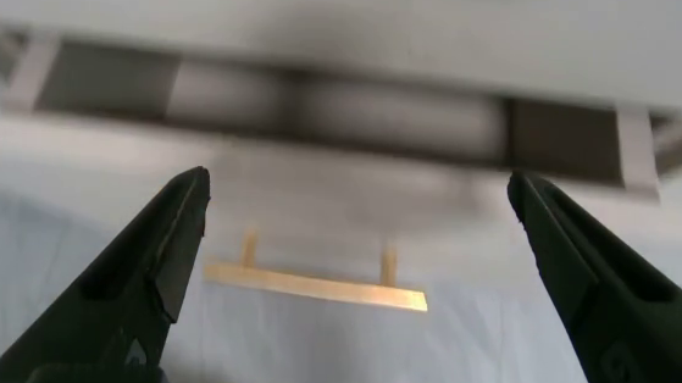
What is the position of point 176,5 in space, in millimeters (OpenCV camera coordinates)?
(-66, -75, 160)

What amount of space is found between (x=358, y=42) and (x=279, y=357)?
62.1cm

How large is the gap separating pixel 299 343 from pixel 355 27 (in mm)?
617

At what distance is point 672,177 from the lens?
220 mm

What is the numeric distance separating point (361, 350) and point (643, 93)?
0.601 meters

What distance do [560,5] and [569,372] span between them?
71.3 cm

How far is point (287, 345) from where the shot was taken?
2.219 ft

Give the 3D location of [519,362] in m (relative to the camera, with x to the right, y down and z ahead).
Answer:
(0.297, 0.286, 0.673)

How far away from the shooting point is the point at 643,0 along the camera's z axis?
0.129m

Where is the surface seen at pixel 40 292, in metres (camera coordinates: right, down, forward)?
(-0.533, 0.179, 0.698)

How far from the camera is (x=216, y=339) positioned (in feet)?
2.228

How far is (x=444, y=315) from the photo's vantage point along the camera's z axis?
69.6cm

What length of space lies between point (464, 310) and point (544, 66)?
610mm

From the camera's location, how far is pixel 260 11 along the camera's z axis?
0.156m

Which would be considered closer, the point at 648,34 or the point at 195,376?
the point at 648,34

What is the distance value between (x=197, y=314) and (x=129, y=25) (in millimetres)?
612

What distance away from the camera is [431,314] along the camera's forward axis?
69.6 centimetres

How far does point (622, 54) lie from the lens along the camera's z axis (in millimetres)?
150

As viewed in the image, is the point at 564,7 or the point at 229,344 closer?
the point at 564,7

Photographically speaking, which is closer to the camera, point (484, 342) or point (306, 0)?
point (306, 0)

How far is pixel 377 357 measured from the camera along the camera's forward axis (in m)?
0.672
